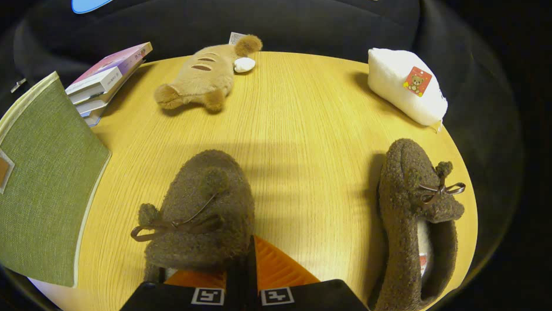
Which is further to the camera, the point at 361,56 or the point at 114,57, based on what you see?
the point at 361,56

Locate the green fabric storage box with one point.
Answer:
(40, 188)

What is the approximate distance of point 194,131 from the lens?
0.848 feet

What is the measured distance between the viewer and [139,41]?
0.407 meters

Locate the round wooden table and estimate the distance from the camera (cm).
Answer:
(297,117), 28.4 cm

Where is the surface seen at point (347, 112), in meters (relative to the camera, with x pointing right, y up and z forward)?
(0.123, 0.082, 0.302)

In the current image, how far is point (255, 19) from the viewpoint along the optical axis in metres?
0.433

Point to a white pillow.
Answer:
(406, 86)

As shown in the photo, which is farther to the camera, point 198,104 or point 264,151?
point 198,104

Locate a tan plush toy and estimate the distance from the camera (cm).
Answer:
(207, 77), 26.0 cm

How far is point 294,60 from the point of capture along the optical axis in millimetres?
436

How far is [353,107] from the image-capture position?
314mm

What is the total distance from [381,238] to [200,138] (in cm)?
27.1

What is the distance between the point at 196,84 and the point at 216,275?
275 mm

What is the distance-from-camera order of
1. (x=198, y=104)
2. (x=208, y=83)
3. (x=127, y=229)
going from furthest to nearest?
(x=198, y=104) → (x=208, y=83) → (x=127, y=229)

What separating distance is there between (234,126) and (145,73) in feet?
1.326

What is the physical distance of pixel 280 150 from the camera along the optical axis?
0.241 meters

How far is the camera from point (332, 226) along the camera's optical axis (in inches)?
7.07

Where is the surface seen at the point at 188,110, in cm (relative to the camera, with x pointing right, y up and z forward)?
(-14.2, 8.8, 28.9)

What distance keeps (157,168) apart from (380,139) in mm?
322

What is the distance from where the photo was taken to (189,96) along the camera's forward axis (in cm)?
25.6
